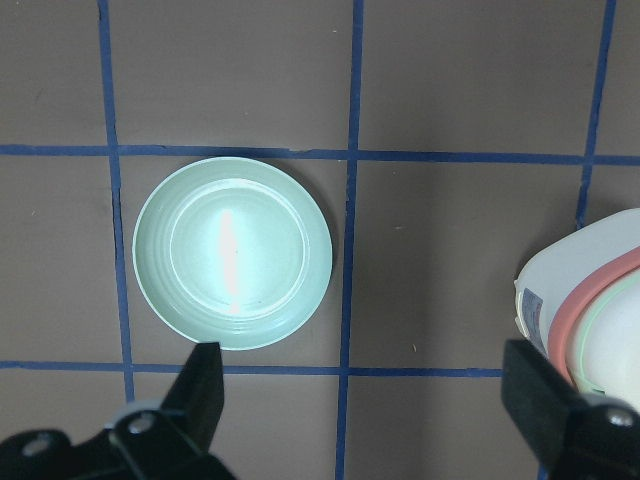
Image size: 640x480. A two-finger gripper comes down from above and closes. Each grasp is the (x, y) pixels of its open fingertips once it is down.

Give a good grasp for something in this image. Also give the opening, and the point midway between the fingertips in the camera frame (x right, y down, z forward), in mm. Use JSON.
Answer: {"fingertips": [[156, 175], [185, 205]], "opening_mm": 42, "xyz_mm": [-155, -53, 476]}

